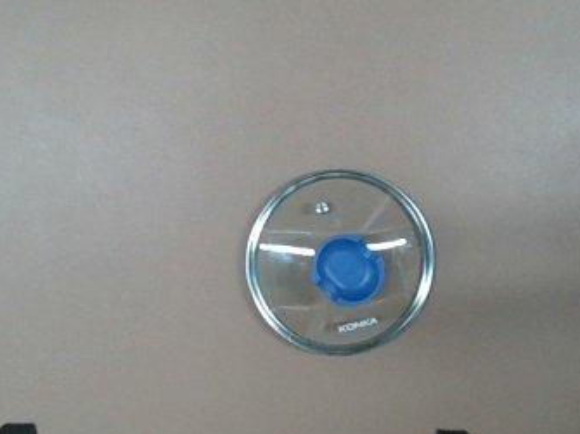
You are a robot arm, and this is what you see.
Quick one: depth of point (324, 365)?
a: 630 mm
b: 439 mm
a: 630 mm
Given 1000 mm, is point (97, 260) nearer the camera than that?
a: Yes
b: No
a: Yes
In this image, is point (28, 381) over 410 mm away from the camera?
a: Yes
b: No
a: Yes
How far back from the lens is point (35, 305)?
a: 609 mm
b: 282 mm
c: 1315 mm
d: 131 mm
a: 609 mm
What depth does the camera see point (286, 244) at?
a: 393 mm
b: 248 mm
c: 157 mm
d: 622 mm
d: 622 mm
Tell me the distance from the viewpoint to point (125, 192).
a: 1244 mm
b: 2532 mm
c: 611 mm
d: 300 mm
c: 611 mm
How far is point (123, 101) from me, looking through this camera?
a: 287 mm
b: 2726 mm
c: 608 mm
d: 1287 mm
c: 608 mm
